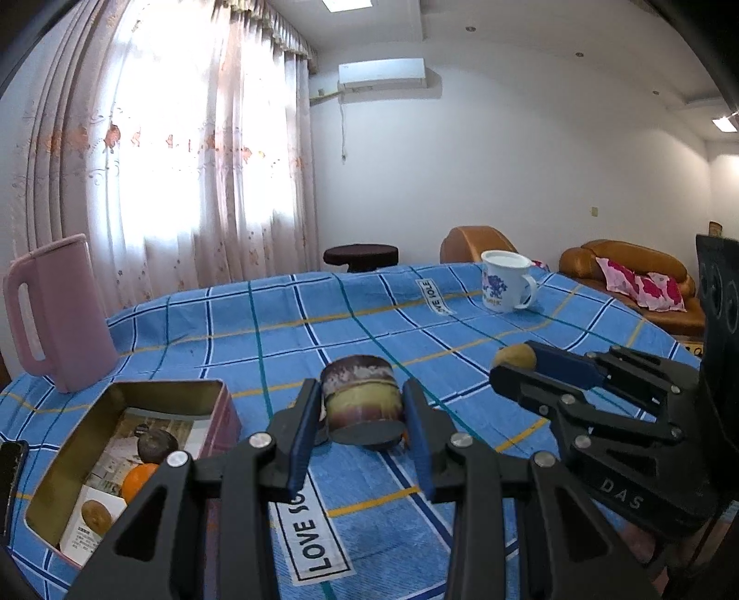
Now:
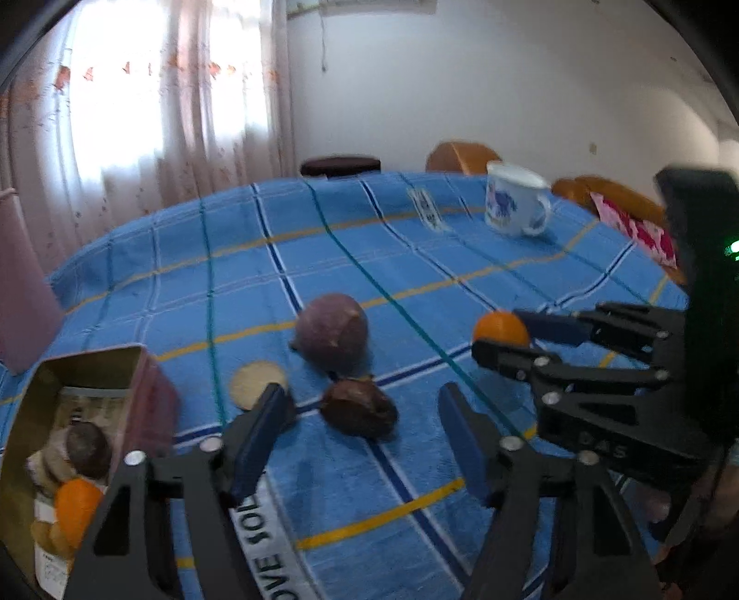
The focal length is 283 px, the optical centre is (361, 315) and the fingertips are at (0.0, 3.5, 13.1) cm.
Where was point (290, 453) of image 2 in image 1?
[325, 458]
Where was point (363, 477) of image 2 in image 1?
[376, 472]
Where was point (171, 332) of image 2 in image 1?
[229, 380]
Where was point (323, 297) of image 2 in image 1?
[350, 356]
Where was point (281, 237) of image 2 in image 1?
[316, 320]
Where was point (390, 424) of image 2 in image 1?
[397, 441]
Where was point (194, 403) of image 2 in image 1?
[252, 428]
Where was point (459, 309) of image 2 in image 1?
[452, 370]
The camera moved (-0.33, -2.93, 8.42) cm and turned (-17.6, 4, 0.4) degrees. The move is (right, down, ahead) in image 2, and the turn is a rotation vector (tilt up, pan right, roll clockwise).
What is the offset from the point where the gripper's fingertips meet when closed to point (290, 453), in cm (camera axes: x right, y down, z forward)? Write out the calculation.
In image 1: (325, 458)
Lens distortion: large, but it has little effect on this depth
With the camera's turn undone = (325, 458) rotated by (17.6, -4, -0.4) degrees = (310, 362)
Disparity in y = 362 - 453 = -91 px
Pixels from centre = 362 - 315 = 47 px
Depth = (focal length × move down - pixels from centre × move ahead) / disparity = (283 × (-2.93) - 47 × 8.42) / (-91) = (-829.19 - 395.74) / (-91) = -1224.93 / (-91) = 13.5 cm
Right of the camera ≈ -3.8 cm
Down from the camera ≈ 7.4 cm
From the fingertips = (right, down, depth) - fingertips = (-3.8, 7.4, 13.5) - (0.0, 3.5, 13.1) = (-3.8, 3.9, 0.4) cm
Between the fingers? no
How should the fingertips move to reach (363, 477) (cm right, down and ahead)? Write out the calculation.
In image 1: (376, 472)
Lens distortion: large, but it has little effect on this depth
With the camera's turn undone = (376, 472) rotated by (17.6, -4, -0.4) degrees = (356, 372)
Disparity in y = 372 - 477 = -105 px
Pixels from centre = 372 - 315 = 57 px
Depth = (focal length × move down - pixels from centre × move ahead) / disparity = (283 × (-2.93) - 57 × 8.42) / (-105) = (-829.19 - 479.94) / (-105) = -1309.13 / (-105) = 12.5 cm
Right of the camera ≈ 0.1 cm
Down from the camera ≈ 8.1 cm
From the fingertips = (right, down, depth) - fingertips = (0.1, 8.1, 12.5) - (0.0, 3.5, 13.1) = (0.1, 4.6, -0.6) cm
Between the fingers? no
